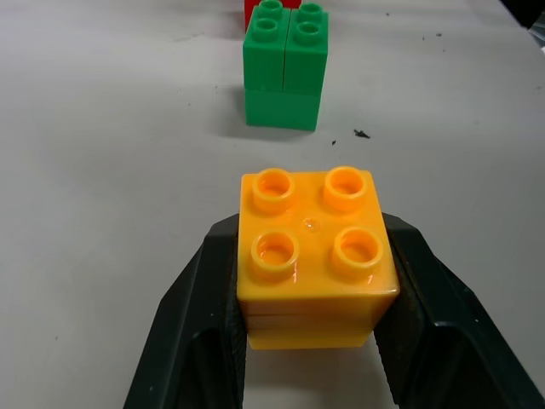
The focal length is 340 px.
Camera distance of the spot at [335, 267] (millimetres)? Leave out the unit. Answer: 67
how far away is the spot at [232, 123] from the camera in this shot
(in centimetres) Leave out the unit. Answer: 16.6
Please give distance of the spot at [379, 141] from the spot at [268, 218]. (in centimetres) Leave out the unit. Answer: 10.6
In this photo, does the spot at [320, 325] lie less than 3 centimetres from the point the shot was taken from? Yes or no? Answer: no
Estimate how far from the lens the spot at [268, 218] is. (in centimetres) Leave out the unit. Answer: 7.6
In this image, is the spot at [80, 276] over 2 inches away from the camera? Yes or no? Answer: yes
